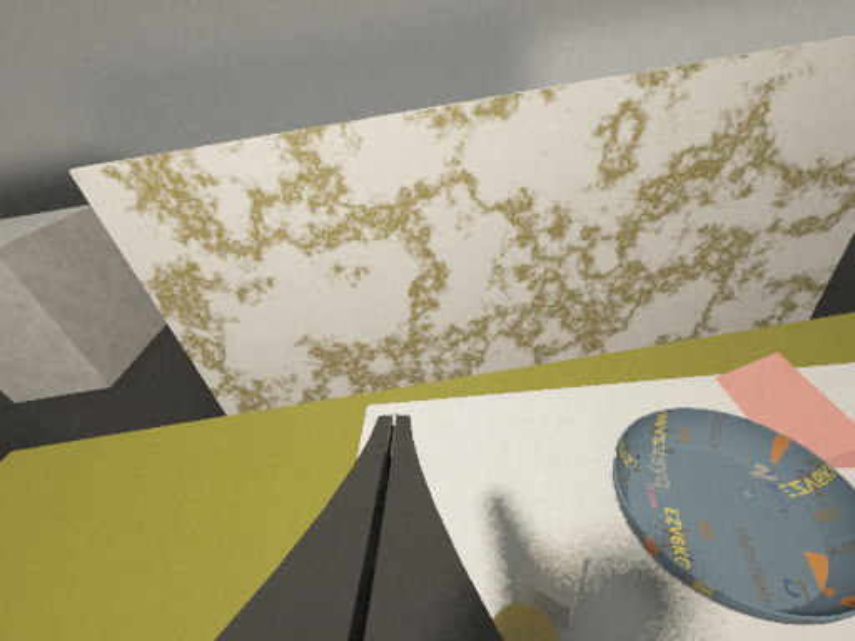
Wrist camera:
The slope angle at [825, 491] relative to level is 70°.
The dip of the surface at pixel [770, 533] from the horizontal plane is 0°.
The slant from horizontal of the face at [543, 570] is 0°.
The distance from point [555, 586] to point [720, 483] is 16 centimeters.
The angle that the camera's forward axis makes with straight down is 56°.
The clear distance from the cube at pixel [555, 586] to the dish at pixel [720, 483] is 4 centimeters.
